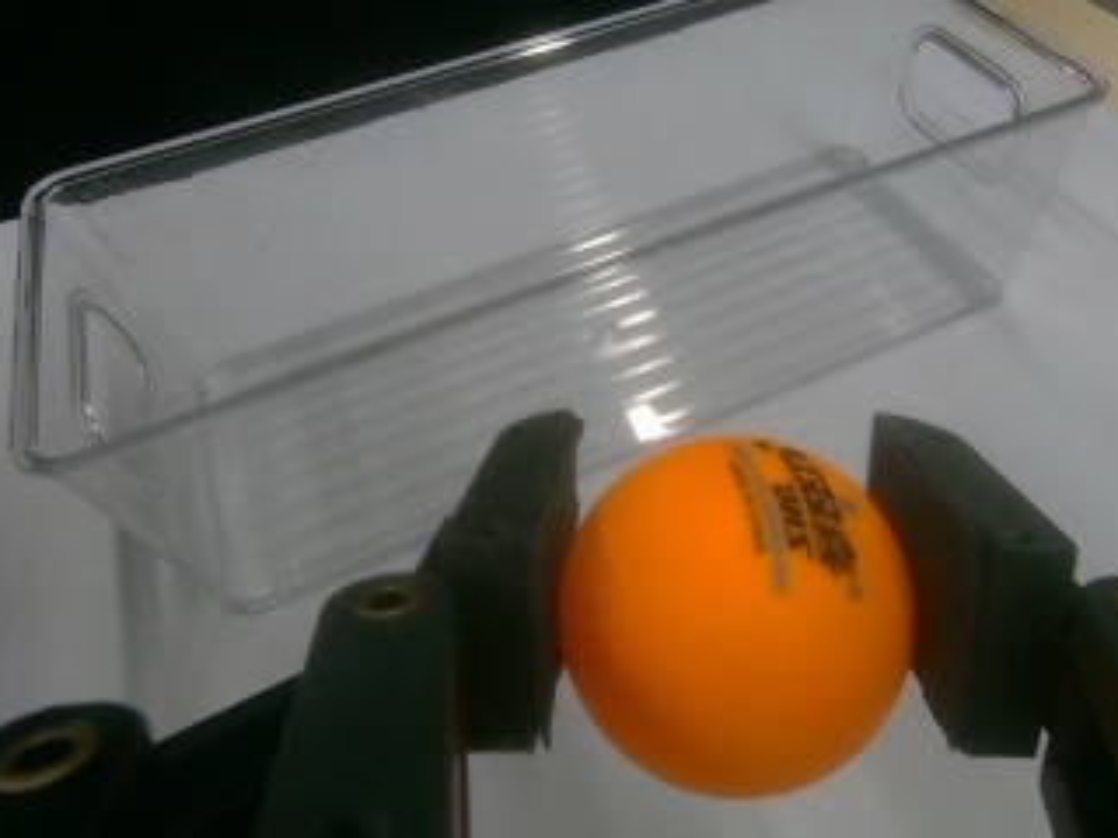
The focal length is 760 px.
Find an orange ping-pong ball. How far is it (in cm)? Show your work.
Location: (735, 612)
Opposite edges: (560, 618), (913, 618)
Size in the image = 913 - 560 = 353 px
Actual size: about 3.7 cm
Distance = focal length * actual size / size in the image = 760 * 3.7 / 353 = 8.0 cm
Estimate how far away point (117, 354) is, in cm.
19.2
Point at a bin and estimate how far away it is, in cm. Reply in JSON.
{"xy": [511, 333], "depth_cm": 16.7}
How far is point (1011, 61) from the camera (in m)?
0.213
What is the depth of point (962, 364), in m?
0.232
